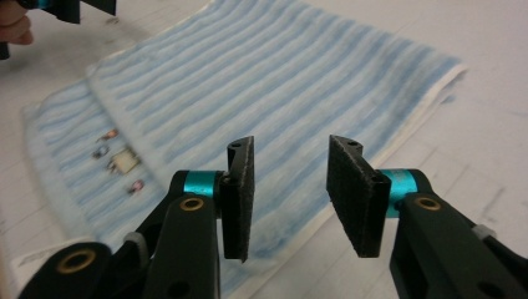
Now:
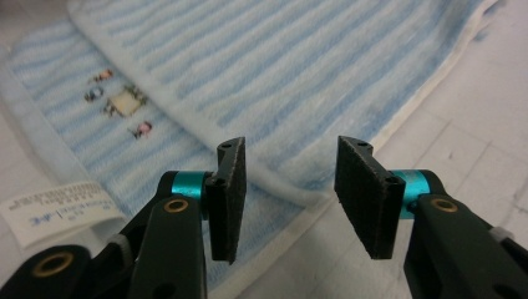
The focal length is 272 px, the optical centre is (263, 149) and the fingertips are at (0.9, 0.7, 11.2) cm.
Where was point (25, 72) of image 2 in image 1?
[48, 129]
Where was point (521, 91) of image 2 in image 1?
[496, 124]
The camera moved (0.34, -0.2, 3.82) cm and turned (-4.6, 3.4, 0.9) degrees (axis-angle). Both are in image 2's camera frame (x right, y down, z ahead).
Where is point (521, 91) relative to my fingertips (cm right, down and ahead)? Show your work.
Match in image 1: (496, 124)
Lens distortion: small
Without the rotation = (496, 124) rotated by (4.6, -3.4, -0.9) degrees = (471, 100)
Parallax in x = 471 - 521 = -50 px
Pixels from centre = 471 - 263 = 208 px
Depth = (focal length * move right - pixels from centre * move ahead) / parallax = (272 * 0.34 - 208 * 3.82) / (-50) = (92.48 - 794.56) / (-50) = -702.08 / (-50) = 14.0 cm
Right of the camera = (x - centre x) * depth / focal length = (521 - 263) * 14.0 / 272 = 13.3 cm
Down from the camera = (y - centre y) * depth / focal length = (91 - 149) * 14.0 / 272 = -3.0 cm
From the fingertips = (right, down, depth) - fingertips = (13.3, -3.0, 14.0) - (0.9, 0.7, 11.2) = (12.4, -3.7, 2.8) cm
Between the fingers? no
